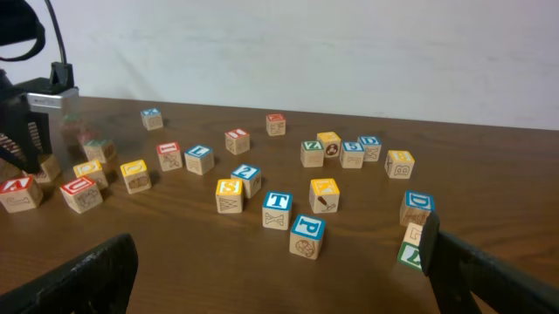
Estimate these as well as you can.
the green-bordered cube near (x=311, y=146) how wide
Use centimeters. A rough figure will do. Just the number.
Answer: 3
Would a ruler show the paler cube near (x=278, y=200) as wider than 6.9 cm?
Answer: Nope.
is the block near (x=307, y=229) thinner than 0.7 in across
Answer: Nope.
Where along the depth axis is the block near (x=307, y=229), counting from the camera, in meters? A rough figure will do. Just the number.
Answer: 0.28
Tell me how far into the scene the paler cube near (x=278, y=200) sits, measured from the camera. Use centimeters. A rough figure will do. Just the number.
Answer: 32
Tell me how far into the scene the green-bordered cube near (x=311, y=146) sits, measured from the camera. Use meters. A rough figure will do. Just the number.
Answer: 0.42
